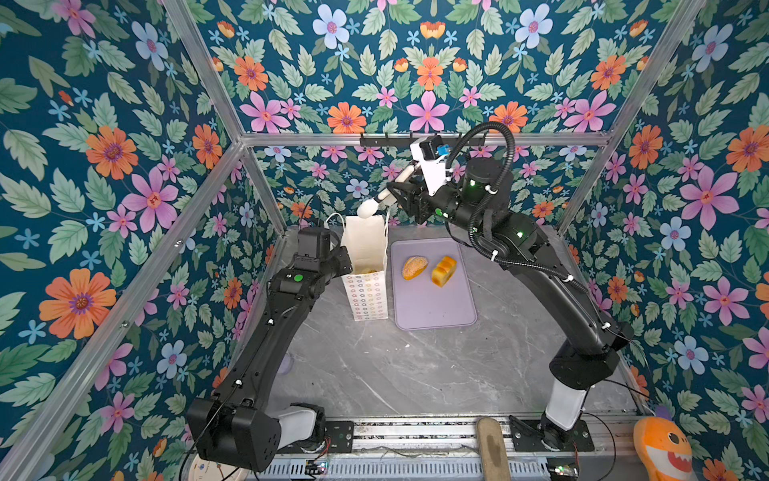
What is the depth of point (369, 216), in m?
0.68
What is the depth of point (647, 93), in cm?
82.1
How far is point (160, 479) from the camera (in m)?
0.67
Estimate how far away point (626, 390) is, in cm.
83.9
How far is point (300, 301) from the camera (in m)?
0.51
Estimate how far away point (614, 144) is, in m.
0.95
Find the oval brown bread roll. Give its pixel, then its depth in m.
(413, 266), 1.038 m
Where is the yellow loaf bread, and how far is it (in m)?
(442, 274), 1.001 m
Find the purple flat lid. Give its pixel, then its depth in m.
(287, 364), 0.857 m
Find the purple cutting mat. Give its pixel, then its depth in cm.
(418, 303), 99.8 cm
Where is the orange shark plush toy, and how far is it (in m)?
(664, 449), 0.658 m
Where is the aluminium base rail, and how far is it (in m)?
(416, 449), 0.744 m
